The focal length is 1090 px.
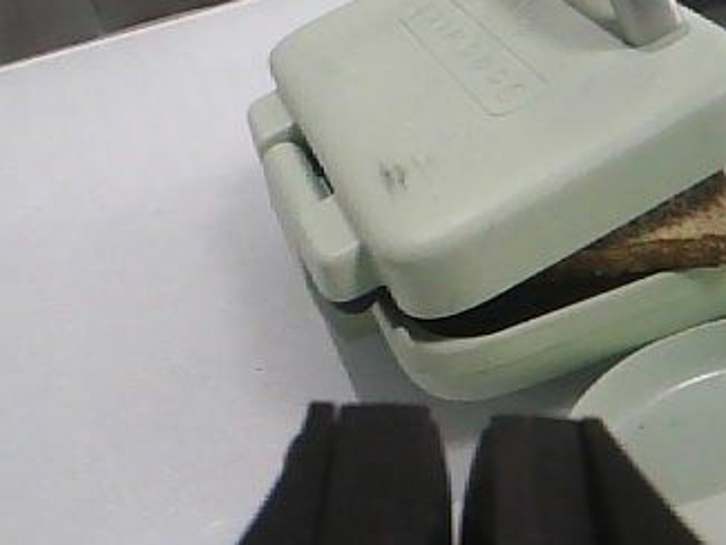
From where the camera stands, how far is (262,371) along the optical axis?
515 millimetres

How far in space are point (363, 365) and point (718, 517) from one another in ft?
0.59

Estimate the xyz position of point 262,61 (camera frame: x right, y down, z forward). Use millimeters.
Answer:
(-73, -154, 805)

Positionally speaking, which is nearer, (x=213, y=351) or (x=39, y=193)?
(x=213, y=351)

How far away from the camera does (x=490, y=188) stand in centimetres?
39.6

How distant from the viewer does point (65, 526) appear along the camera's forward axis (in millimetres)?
462

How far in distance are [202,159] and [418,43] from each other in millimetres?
231

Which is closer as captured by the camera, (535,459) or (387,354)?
(535,459)

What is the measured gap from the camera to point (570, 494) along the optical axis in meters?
0.10

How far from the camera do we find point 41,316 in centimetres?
59.1

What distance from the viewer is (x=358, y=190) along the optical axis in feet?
1.43

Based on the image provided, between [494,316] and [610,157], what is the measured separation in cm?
7.6

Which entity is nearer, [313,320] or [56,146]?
[313,320]

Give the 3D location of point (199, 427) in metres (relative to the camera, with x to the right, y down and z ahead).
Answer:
(-0.071, 0.068, 0.493)

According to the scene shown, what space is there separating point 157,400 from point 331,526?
1.421 ft

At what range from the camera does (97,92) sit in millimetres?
815

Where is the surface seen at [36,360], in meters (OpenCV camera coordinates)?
(-0.159, 0.043, 0.560)

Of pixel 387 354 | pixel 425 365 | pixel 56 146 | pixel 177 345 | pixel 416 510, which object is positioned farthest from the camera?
pixel 56 146

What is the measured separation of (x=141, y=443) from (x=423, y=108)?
19.0cm

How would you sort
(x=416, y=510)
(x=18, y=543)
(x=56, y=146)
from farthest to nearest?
(x=56, y=146) > (x=18, y=543) > (x=416, y=510)

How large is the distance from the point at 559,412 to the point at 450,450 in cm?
4.8

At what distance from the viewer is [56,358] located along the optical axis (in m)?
0.56

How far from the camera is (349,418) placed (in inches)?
4.34
